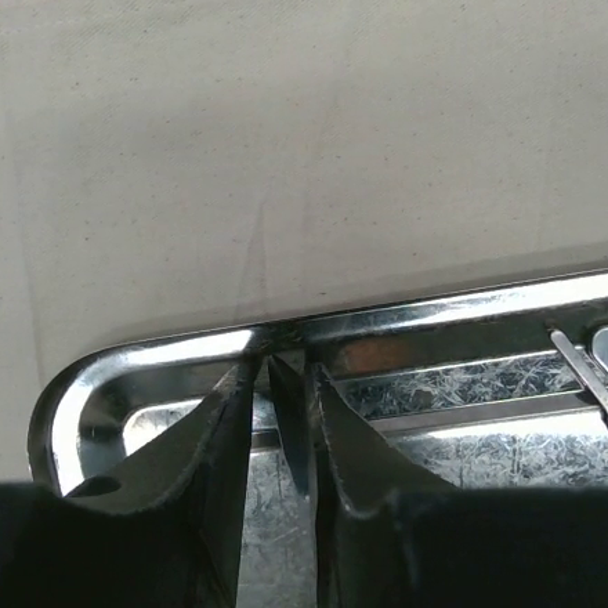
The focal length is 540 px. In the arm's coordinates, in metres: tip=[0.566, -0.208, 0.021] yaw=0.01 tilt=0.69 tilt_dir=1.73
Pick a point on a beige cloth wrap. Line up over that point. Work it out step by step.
Beige cloth wrap: pixel (343, 125)
Spot straight below the gripper: (280, 369)
Gap right in the image ≈ 0.017 m
Gap up in the image ≈ 0.065 m
Image right, in the arm's axes = (cos(yaw), sin(yaw)) = (cos(0.01), sin(0.01)) = (1.000, 0.010)
Image up, in the arm's axes = (-sin(yaw), cos(yaw)) = (-0.010, 1.000)
Move = gap right · image right + gap up · image up = 0.017 · (1.000, 0.010) + 0.065 · (-0.010, 1.000) = (0.016, 0.065) m
New position = tip + move = (0.566, -0.208) + (0.016, 0.065) = (0.582, -0.143) m
Distance to move = √(0.016² + 0.065²) = 0.067 m
Already lined up (within 0.02 m)? 0.067 ≥ 0.02, so no
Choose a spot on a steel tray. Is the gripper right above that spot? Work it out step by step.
Steel tray: pixel (481, 315)
Spot straight below the gripper: (280, 369)
Gap right in the image ≈ 0.051 m
Gap up in the image ≈ 0.018 m
Image right, in the arm's axes = (cos(yaw), sin(yaw)) = (cos(0.01), sin(0.01)) = (1.000, 0.010)
Image up, in the arm's axes = (-sin(yaw), cos(yaw)) = (-0.010, 1.000)
Move = gap right · image right + gap up · image up = 0.051 · (1.000, 0.010) + 0.018 · (-0.010, 1.000) = (0.051, 0.019) m
New position = tip + move = (0.566, -0.208) + (0.051, 0.019) = (0.617, -0.189) m
Distance to move = √(0.051² + 0.019²) = 0.054 m
Lined up (within 0.02 m)? 0.054 ≥ 0.02, so no
